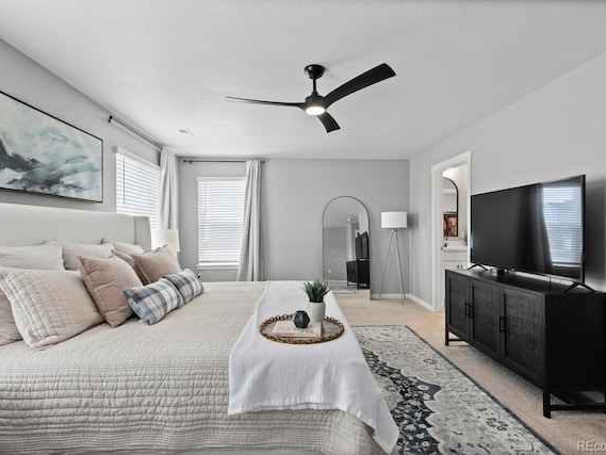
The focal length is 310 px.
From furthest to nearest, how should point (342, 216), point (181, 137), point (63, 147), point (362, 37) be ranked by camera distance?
point (342, 216), point (181, 137), point (63, 147), point (362, 37)

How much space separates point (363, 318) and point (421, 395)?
2016 mm

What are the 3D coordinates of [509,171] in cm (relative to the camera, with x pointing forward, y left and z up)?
(308, -209, 57)

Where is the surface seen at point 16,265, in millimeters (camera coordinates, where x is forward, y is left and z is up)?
(1727, 1609, -216)

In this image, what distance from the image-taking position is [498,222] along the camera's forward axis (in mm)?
2931

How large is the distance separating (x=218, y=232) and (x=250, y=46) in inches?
146

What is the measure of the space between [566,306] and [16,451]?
10.6 feet

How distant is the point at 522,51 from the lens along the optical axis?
6.99 feet

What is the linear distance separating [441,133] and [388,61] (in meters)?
2.15

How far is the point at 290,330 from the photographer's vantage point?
1684mm

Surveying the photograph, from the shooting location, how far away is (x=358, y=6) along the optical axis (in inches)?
67.8

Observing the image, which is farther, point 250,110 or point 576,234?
point 250,110

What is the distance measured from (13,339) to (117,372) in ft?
2.28

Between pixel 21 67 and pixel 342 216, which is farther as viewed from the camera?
pixel 342 216

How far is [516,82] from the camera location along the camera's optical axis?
102 inches

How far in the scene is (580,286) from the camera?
2278 mm

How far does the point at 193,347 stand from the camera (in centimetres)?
153

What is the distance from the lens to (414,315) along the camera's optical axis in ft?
14.7

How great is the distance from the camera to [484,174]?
346cm

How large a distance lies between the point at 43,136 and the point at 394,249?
4.96m

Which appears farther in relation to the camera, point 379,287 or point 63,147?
point 379,287

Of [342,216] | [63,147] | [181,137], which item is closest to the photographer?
[63,147]

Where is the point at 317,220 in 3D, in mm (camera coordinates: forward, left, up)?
(5428, -266, 131)
